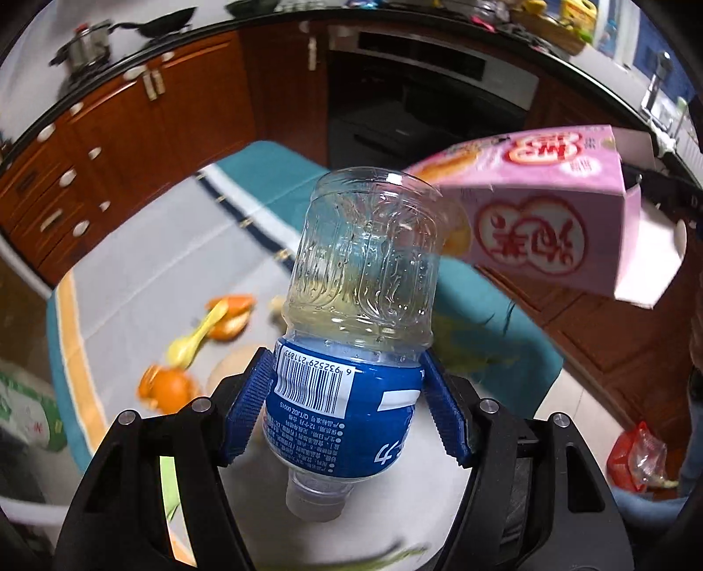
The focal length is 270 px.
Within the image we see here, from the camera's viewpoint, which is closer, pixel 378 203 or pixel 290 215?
pixel 378 203

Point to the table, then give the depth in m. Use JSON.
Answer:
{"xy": [131, 272], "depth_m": 0.309}

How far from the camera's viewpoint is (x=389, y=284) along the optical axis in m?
0.095

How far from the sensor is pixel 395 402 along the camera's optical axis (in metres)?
0.087

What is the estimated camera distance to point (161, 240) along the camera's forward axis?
0.341m

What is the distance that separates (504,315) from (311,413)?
28.6cm

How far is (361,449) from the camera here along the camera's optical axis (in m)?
0.083

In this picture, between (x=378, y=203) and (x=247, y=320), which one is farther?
(x=247, y=320)

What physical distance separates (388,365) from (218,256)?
0.985 feet

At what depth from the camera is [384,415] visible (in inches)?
3.36

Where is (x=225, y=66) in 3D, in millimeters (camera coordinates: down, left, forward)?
(-902, 491, 762)

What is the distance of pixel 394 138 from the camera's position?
68.0 centimetres

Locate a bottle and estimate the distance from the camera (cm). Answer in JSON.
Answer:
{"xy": [360, 307], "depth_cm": 9.2}

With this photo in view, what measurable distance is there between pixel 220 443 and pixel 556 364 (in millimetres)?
364

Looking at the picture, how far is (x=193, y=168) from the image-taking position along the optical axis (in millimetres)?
1008

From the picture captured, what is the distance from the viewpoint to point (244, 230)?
13.66 inches

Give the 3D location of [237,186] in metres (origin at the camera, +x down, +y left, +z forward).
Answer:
(-0.163, 0.177, 0.402)

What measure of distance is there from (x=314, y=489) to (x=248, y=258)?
0.920 ft

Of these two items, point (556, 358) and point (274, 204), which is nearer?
point (556, 358)
